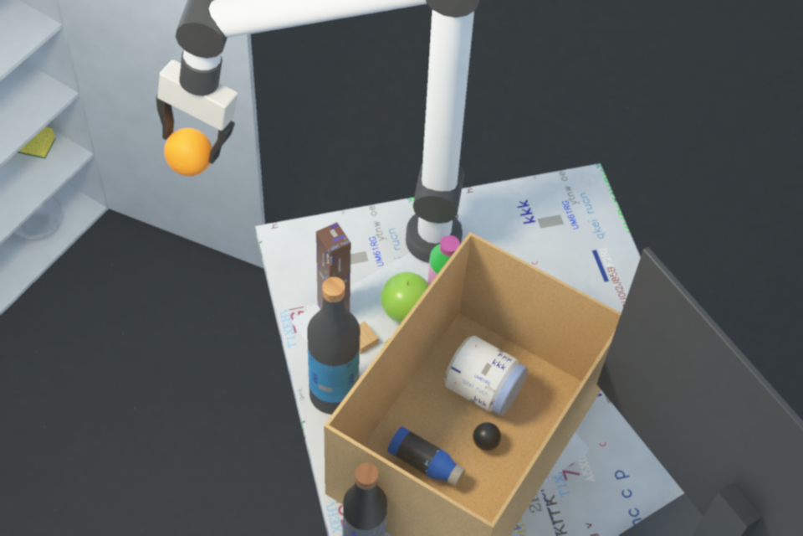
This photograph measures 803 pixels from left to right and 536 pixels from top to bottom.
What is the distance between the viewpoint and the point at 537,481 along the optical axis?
1.853 metres

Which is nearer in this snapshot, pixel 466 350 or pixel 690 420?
pixel 690 420

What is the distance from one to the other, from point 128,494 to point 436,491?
4.520 ft

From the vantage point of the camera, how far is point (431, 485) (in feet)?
6.306

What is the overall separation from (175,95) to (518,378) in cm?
66.8

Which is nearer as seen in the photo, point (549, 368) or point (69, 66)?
point (549, 368)

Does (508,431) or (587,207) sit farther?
(587,207)

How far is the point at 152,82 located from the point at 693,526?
4.995 feet

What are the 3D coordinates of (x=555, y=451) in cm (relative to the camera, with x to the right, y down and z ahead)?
(22.3, 26.5, 187.9)

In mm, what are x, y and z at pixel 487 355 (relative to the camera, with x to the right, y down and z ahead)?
(128, 131, 1946)

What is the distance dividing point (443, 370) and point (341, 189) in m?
1.406

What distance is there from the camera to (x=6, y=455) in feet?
9.579

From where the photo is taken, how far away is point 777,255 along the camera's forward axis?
130.50 inches

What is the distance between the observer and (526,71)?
142.75 inches

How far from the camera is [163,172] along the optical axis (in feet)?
10.041

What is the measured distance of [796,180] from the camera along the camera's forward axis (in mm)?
3452

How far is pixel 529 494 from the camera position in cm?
184.2
